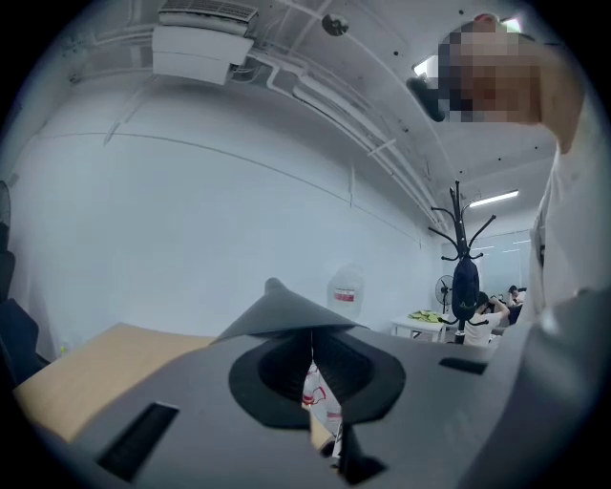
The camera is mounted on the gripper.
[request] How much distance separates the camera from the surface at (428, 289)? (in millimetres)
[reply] 3130 millimetres.
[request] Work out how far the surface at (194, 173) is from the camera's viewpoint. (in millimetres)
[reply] 848 millimetres.
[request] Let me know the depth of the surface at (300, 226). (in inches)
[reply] 50.6 inches.
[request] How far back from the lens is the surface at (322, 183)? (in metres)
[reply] 1.507 metres.
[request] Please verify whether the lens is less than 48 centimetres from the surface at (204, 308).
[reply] No.
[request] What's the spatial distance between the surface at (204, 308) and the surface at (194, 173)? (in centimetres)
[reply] 98.5 centimetres.
